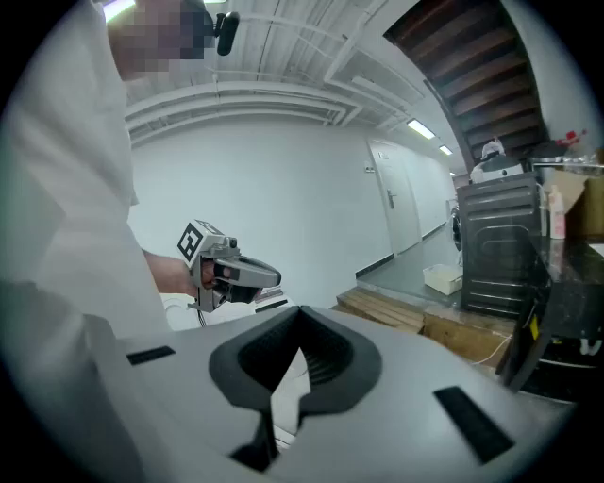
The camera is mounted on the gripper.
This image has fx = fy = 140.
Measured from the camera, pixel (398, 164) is 247.3 cm away.
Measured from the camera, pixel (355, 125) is 205.2 cm away.
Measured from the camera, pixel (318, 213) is 166.6 cm away.
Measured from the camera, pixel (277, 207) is 148.9 cm away.
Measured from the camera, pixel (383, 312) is 114.5 cm away.
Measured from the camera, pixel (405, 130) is 262.4 cm away.
